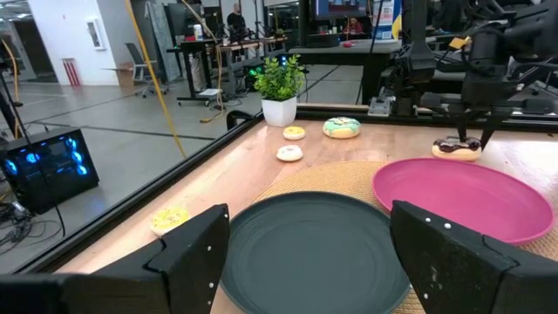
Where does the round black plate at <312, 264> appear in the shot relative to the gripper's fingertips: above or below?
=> below
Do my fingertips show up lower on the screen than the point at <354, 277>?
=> no
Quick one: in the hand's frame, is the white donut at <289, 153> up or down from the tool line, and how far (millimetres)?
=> 117 down
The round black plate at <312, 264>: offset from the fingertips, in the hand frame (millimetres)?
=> 21 right, 143 down, 137 forward
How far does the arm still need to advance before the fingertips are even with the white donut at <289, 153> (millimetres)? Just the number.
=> 416
